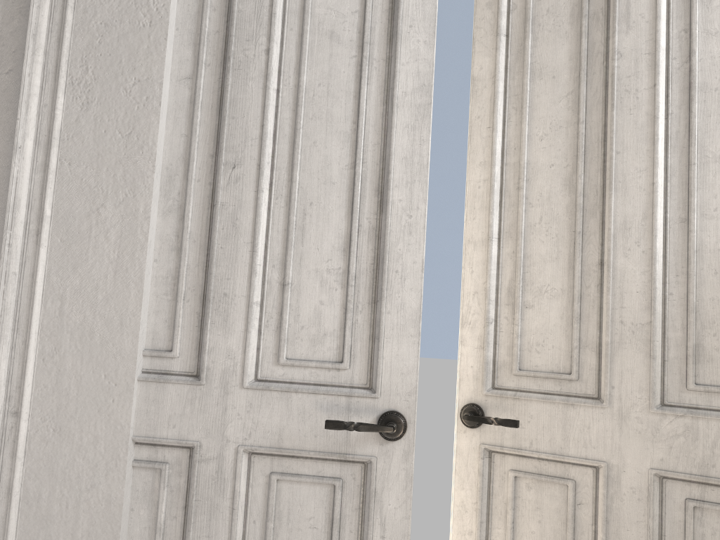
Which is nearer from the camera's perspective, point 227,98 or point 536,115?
point 227,98

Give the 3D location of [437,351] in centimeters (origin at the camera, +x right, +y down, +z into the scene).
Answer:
(533, 525, 4279)

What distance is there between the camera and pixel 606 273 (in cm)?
186

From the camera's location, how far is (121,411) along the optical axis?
68.5 inches

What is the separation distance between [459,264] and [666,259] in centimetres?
4103

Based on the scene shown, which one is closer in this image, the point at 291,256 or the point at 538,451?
the point at 291,256

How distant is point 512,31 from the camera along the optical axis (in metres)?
2.12

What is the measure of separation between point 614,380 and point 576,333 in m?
0.17

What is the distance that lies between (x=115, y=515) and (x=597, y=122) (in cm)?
182

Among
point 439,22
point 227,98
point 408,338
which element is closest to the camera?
point 408,338

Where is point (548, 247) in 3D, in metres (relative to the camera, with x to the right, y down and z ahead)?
(0.60, -0.09, 1.97)

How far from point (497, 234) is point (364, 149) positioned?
0.57 metres

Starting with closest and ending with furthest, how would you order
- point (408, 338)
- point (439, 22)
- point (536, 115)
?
1. point (408, 338)
2. point (536, 115)
3. point (439, 22)

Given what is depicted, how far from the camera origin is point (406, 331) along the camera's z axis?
5.55ft

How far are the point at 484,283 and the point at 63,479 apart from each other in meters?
1.38

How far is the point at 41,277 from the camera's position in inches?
70.9

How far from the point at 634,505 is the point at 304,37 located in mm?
1636

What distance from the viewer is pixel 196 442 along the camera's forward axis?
1.72 m

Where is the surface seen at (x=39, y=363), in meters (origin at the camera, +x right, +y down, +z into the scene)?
(-0.92, 0.25, 1.78)

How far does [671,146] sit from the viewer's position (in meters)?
1.83

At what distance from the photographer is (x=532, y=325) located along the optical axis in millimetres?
1971

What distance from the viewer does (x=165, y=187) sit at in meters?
1.84

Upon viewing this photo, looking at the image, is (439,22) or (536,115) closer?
(536,115)
